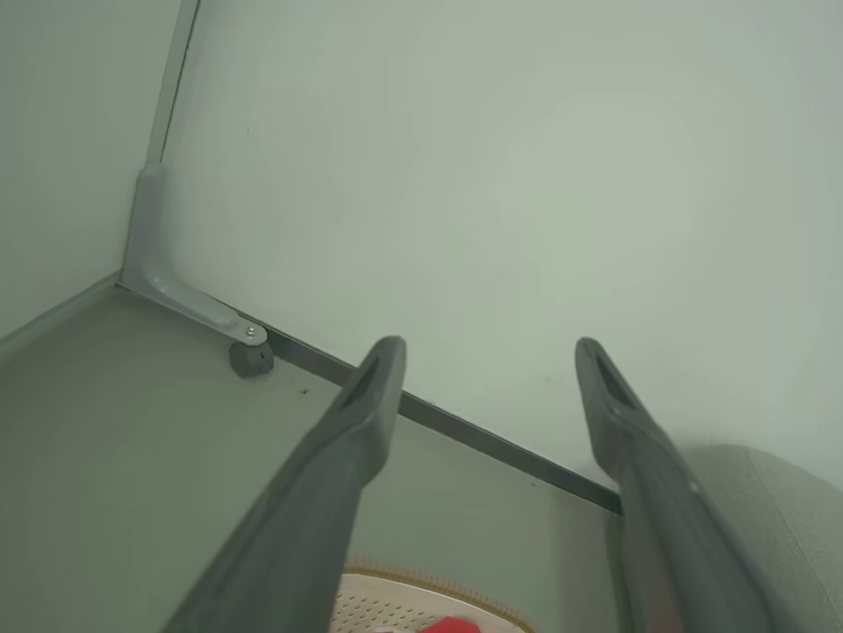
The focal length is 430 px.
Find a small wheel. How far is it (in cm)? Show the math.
Location: (252, 359)
Opposite edges: (230, 360), (273, 360)
Size in the image = 273 - 230 = 43 px
Actual size ≈ 6.3 cm
Distance from the camera = focal length × actual size / size in the image = 430 × 6.3 / 43 = 63.0 cm
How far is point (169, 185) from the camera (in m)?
0.572
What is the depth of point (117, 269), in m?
0.574
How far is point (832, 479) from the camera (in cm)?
80.6
